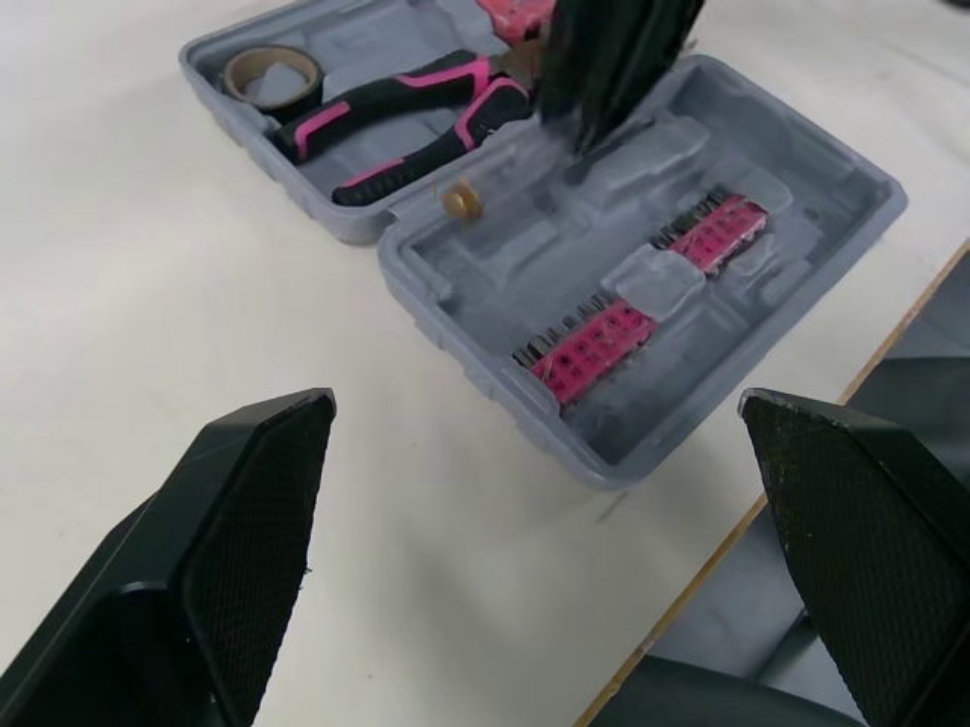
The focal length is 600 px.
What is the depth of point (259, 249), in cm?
21.6
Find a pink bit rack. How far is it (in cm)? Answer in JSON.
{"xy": [629, 312], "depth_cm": 20.6}
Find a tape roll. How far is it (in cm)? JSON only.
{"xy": [262, 73], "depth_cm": 25.4}
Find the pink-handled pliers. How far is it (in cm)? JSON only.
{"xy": [376, 100], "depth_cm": 24.4}
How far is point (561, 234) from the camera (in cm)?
23.0
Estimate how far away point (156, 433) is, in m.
0.179
